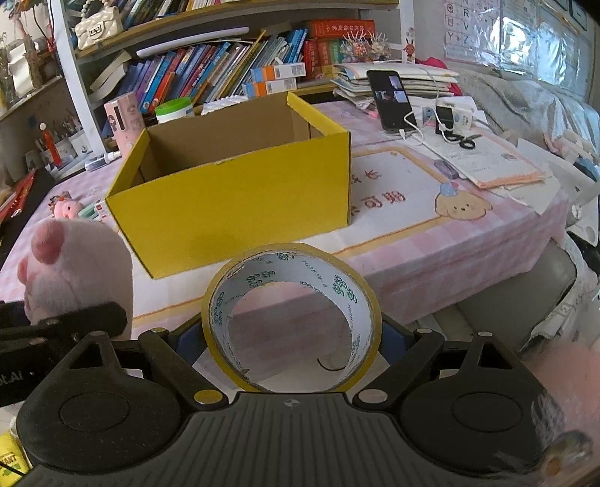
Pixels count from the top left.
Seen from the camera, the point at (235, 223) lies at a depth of 0.28 m.
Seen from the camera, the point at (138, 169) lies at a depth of 0.31 m.
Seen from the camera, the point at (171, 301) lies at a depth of 0.28 m.
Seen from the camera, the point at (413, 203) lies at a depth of 0.35 m.
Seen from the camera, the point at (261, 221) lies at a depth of 0.29 m.
